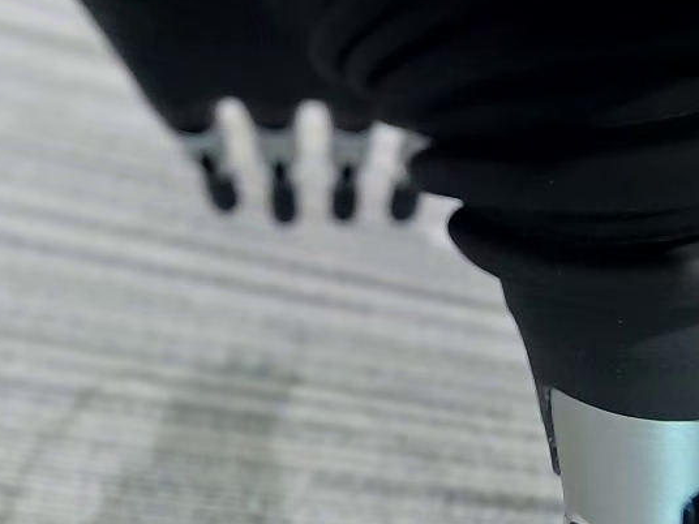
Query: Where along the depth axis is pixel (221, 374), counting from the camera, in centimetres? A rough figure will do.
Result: 26 centimetres.
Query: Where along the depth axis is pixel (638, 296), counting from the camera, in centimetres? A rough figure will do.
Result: 6 centimetres.
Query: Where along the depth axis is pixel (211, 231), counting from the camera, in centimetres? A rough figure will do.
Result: 34 centimetres.
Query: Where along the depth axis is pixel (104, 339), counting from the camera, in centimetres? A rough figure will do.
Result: 26 centimetres.
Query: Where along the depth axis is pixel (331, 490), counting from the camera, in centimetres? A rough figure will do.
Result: 23 centimetres.
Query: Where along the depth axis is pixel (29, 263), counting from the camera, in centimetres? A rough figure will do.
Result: 28 centimetres.
